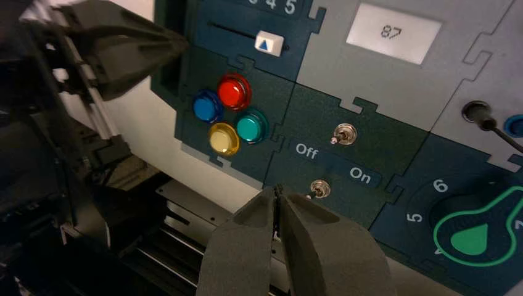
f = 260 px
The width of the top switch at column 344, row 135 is 0.017 metres.
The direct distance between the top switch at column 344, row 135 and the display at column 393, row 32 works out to 0.077 metres.
